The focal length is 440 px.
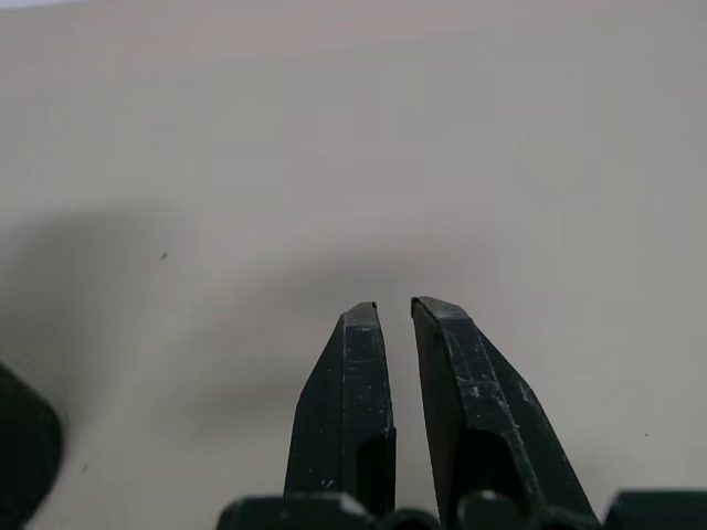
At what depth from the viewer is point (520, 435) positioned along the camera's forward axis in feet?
0.202

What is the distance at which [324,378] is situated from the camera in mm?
71

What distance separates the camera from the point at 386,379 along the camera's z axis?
0.228ft

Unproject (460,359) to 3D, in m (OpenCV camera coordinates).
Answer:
(0.018, 0.015, 0.072)

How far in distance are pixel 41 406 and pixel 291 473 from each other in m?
0.147

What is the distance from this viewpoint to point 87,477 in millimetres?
149

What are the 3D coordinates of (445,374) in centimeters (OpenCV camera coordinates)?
(1.5, 1.8, 7.3)

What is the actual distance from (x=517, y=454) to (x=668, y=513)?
0.017 meters

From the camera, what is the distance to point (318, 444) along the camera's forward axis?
6.2 centimetres

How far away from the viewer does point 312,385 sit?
0.071m

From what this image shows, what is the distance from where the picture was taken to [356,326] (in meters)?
0.082

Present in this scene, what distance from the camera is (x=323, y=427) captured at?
0.209 feet

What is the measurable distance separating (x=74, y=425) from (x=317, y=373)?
138 mm

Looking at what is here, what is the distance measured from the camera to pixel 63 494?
0.482 ft

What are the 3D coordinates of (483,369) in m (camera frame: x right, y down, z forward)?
(0.021, 0.016, 0.071)

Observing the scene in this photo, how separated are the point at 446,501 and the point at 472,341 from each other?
0.087 ft
